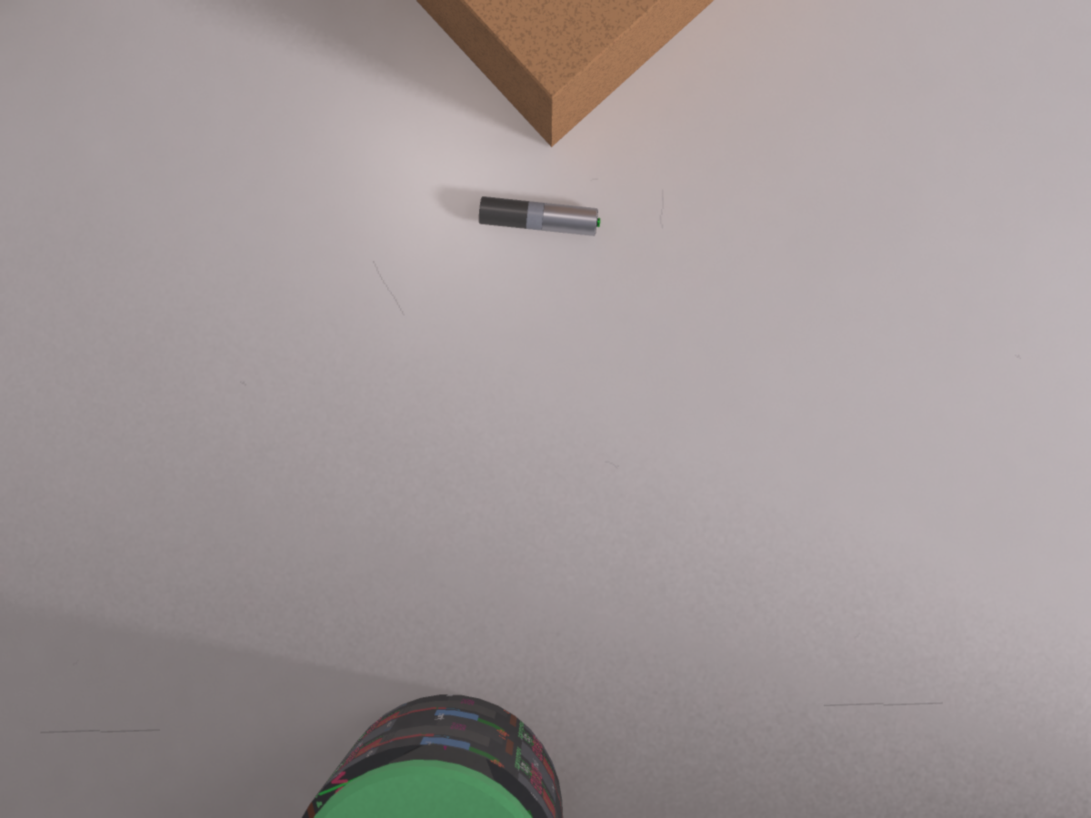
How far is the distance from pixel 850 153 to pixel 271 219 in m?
0.220

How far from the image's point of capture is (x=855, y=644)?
0.606m

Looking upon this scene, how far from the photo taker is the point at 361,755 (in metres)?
0.494

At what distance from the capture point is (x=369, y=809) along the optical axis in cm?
46.1

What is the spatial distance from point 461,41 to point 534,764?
10.37 inches

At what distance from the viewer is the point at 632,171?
0.615 meters

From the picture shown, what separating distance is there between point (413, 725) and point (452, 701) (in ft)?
0.187

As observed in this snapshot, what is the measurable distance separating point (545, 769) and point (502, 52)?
0.244 meters

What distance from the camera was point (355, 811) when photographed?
0.461 m

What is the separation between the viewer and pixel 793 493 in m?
0.609

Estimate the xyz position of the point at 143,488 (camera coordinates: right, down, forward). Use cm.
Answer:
(-15.1, 3.0, 60.9)

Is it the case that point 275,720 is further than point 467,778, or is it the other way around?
point 275,720

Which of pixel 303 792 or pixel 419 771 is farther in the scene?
pixel 303 792

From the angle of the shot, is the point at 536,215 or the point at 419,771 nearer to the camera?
the point at 419,771

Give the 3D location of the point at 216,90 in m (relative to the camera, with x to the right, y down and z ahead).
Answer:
(-0.125, -0.121, 0.617)

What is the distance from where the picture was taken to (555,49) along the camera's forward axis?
0.539 meters

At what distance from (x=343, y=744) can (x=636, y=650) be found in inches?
4.52

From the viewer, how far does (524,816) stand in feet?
1.518

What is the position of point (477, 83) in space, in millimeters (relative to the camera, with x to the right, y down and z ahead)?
(-26, -124, 617)

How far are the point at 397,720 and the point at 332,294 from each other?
164mm

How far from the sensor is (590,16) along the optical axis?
540 millimetres
